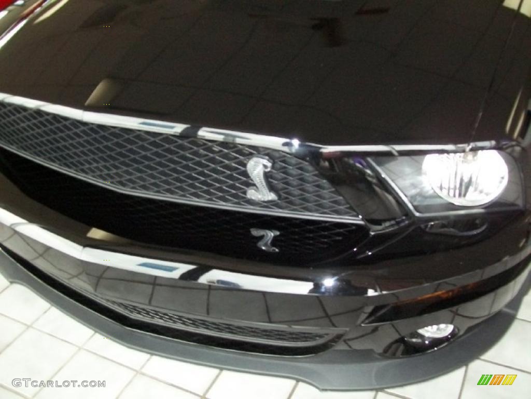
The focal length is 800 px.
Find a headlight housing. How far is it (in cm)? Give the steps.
Location: (454, 180)
Opposite edges: (381, 176), (522, 184)
Size in the image = √((522 − 381)² + (184 − 176)²) = 141 px
Physical size ≈ 31.8 cm
Depth = focal length × physical size / size in the image = 800 × 31.8 / 141 = 180.4 cm
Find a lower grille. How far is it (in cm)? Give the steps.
Location: (198, 325)
Opposite edges: (4, 250), (328, 349)
Size in the image = √((328 − 4)² + (349 − 250)²) = 339 px
Physical size ≈ 93.7 cm
Depth = focal length × physical size / size in the image = 800 × 93.7 / 339 = 221.1 cm
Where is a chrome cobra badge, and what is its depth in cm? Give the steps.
Location: (260, 180)
Opposite edges: (257, 156), (263, 201)
Size in the image = √((263 − 257)² + (201 − 156)²) = 45 px
Physical size ≈ 10.7 cm
Depth = focal length × physical size / size in the image = 800 × 10.7 / 45 = 190.2 cm
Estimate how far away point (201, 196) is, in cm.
199.7
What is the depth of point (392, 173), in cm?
179.0
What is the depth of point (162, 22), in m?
2.154
